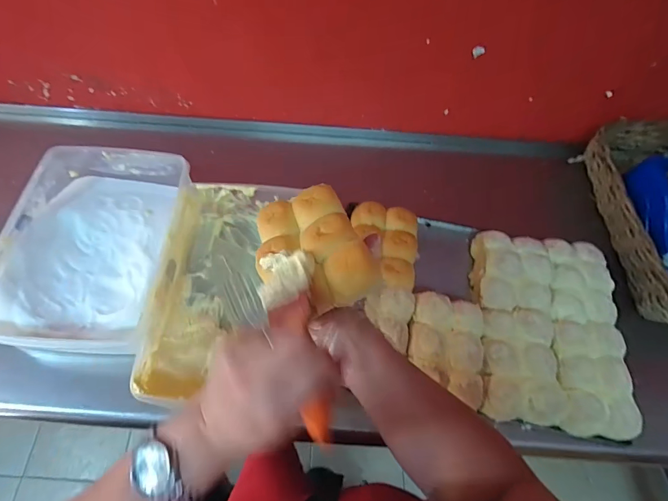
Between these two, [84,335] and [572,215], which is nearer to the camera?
[84,335]

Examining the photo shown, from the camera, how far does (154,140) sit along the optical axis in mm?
844

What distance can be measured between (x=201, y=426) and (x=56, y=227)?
521 millimetres

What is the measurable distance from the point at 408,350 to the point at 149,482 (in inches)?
15.38

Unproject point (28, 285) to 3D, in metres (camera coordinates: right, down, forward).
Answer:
(-0.466, 0.054, 0.547)

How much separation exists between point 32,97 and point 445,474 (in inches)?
37.92

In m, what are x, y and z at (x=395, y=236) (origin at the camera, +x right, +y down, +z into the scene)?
(0.101, -0.024, 0.640)

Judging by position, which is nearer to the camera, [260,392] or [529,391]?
[260,392]

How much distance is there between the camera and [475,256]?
69.7cm

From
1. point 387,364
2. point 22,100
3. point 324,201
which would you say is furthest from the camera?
point 22,100

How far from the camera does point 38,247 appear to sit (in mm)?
573

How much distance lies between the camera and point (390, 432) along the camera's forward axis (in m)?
0.38

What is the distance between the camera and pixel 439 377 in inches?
21.25

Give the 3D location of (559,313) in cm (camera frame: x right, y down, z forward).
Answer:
(35.1, 10.0, 61.9)

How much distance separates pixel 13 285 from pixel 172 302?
0.23m

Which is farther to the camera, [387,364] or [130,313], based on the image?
[130,313]

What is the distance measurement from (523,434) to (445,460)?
297 mm

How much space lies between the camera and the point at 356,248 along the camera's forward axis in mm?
383

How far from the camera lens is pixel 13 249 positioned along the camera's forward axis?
551mm

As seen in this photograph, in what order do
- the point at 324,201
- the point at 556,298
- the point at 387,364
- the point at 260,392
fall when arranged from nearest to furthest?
1. the point at 260,392
2. the point at 387,364
3. the point at 324,201
4. the point at 556,298

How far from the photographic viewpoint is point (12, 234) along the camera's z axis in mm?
554

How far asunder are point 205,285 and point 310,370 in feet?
1.43

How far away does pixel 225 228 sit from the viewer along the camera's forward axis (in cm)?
67.5
